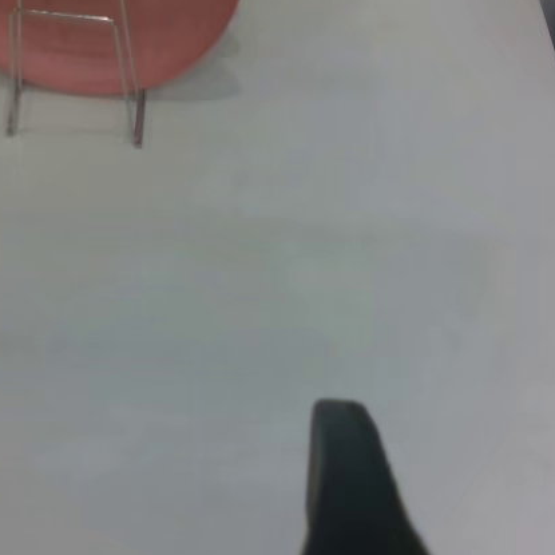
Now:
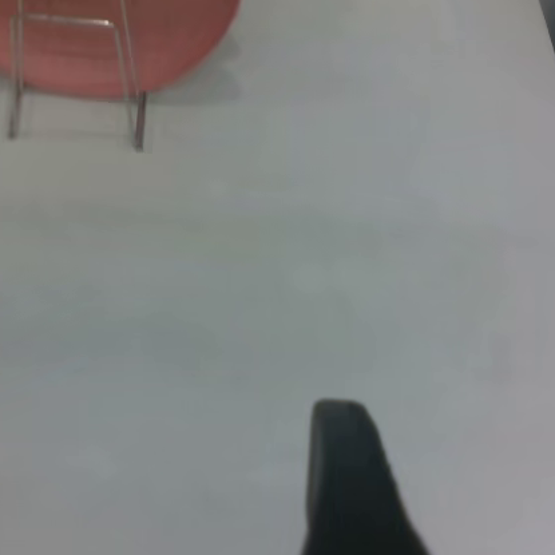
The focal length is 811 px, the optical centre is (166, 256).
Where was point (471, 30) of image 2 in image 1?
[471, 27]
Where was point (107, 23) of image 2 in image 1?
[106, 19]
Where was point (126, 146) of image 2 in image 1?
[125, 144]
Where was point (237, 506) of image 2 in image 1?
[236, 503]
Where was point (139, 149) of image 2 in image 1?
[138, 146]
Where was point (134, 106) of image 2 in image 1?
[133, 103]
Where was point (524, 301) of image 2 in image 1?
[525, 298]
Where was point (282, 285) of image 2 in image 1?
[281, 282]
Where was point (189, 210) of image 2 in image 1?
[188, 207]
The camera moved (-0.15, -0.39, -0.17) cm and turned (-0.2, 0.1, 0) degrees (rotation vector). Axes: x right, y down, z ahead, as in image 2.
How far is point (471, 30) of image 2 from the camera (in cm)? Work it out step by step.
Same point in image 1: (471, 27)
Lens distortion: small
With the camera's turn undone = (471, 27) rotated by (0.2, -0.1, 0) degrees = (470, 24)
Parallax in y = 24 - 30 = -6 px, too small to triangulate
Estimated depth ≈ 61.9 cm
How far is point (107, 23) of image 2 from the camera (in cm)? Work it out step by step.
Same point in image 1: (106, 19)
Lens distortion: small
With the camera's turn undone = (106, 19) rotated by (0.2, -0.1, 0) degrees = (105, 16)
Parallax in y = 16 - 23 = -7 px, too small to triangulate
Estimated depth ≈ 55.0 cm
